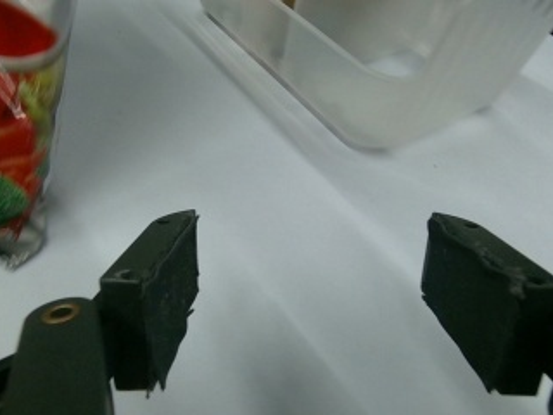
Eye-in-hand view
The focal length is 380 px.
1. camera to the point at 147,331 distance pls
7 cm
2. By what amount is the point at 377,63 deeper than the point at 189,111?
5 cm
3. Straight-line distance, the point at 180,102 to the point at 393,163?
13 cm
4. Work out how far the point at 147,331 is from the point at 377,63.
26 cm
